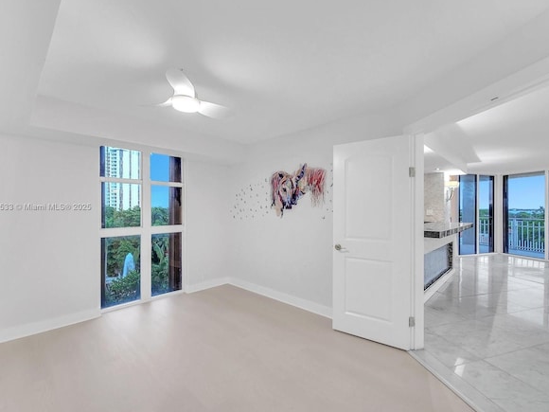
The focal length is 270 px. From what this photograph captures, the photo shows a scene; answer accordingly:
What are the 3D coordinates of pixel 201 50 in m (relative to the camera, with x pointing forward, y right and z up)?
(1.84, -0.50, 1.05)

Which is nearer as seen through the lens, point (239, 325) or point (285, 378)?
point (285, 378)

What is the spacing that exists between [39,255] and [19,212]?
0.51 m

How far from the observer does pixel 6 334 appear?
2.82 m

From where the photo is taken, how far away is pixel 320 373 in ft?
7.36

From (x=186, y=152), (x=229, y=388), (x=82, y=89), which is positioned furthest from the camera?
(x=186, y=152)

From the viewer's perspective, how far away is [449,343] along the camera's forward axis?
272 cm

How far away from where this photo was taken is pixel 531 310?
11.5 feet

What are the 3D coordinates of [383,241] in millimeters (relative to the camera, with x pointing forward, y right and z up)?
(2737, 1095, -351)

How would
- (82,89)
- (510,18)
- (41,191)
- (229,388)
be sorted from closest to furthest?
1. (510,18)
2. (229,388)
3. (82,89)
4. (41,191)

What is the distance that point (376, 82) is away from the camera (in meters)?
2.34

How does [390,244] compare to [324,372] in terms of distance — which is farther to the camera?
[390,244]

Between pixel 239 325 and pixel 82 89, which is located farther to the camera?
pixel 239 325

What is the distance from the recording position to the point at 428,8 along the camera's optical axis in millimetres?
1470

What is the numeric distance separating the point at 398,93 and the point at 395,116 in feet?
1.14

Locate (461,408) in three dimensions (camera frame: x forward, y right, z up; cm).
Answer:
(184, 126, -137)

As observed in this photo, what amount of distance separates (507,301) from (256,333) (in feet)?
11.8

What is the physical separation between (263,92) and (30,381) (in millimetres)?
3063

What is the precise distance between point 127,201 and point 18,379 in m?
2.26

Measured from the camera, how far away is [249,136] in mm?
4069

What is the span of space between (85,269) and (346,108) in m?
3.67

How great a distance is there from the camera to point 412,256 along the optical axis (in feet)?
8.49

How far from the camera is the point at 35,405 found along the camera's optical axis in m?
1.86
